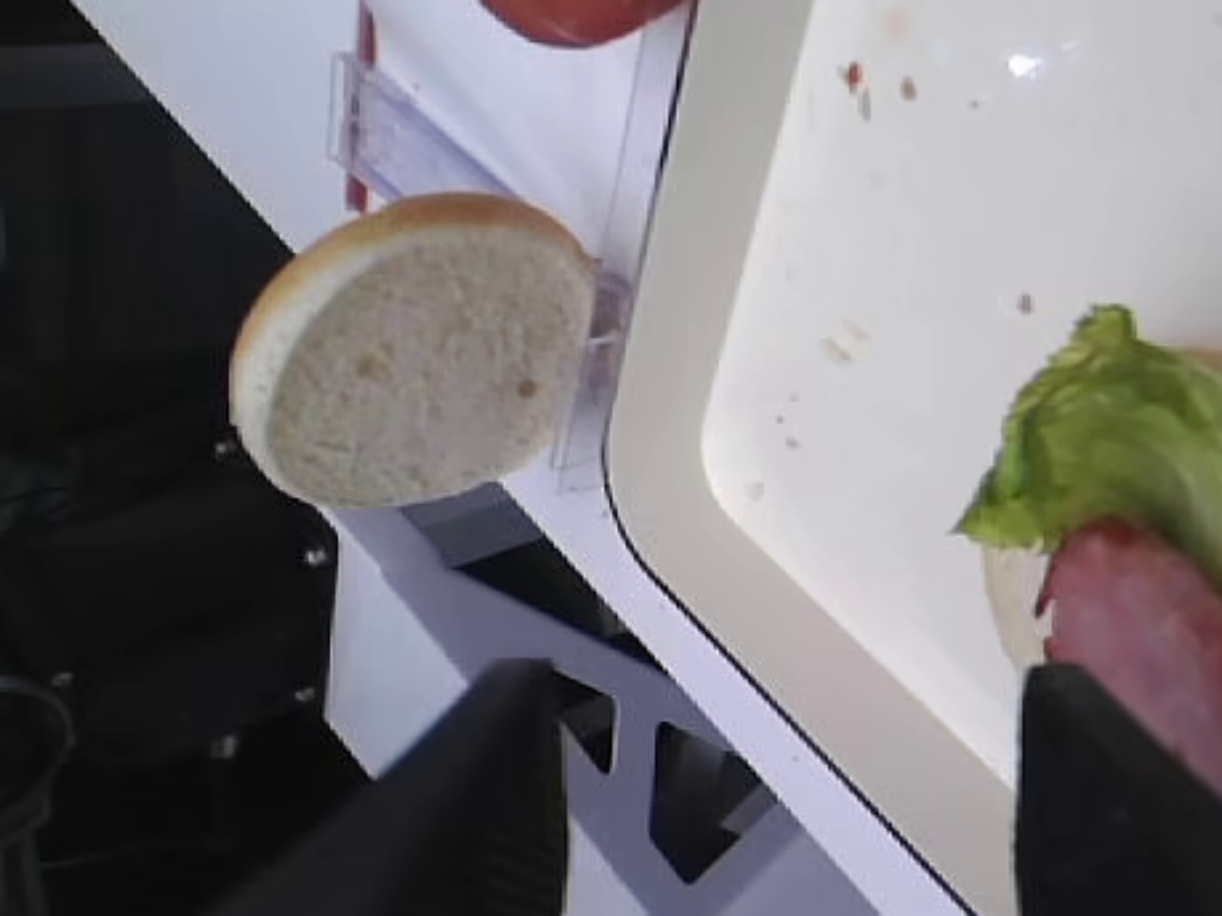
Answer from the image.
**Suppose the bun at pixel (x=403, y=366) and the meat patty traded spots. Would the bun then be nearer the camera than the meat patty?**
yes

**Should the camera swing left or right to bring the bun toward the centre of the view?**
left

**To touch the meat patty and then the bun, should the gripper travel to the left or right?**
left

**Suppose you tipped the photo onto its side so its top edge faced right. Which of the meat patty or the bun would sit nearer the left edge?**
the meat patty

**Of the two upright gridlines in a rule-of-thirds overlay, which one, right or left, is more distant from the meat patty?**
left

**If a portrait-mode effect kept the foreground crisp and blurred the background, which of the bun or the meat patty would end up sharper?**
the meat patty

